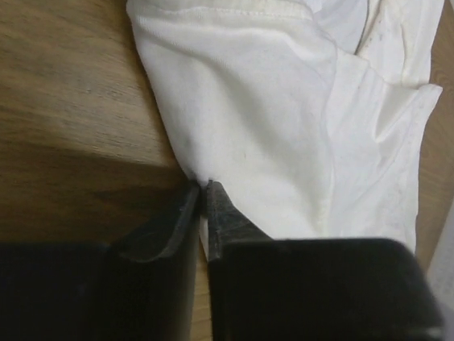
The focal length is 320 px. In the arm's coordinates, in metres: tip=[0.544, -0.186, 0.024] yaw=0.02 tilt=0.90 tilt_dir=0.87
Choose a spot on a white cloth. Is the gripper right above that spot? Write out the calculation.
White cloth: pixel (307, 126)
Going straight down, the gripper lands at: (198, 184)
Offset right in the picture ≈ 0.057 m
Offset up in the picture ≈ 0.024 m
Picture right, in the arm's axes = (cos(yaw), sin(yaw)) = (cos(0.02), sin(0.02)) = (1.000, 0.020)
Picture up, in the arm's axes = (-sin(yaw), cos(yaw)) = (-0.020, 1.000)
Move = offset right × picture right + offset up × picture up = 0.057 × (1.000, 0.020) + 0.024 × (-0.020, 1.000) = (0.057, 0.025) m
Target = tip + move = (0.544, -0.186) + (0.057, 0.025) = (0.601, -0.161) m
Length of the move = √(0.057² + 0.025²) = 0.062 m
Lined up (within 0.02 m)? 0.062 ≥ 0.02, so no
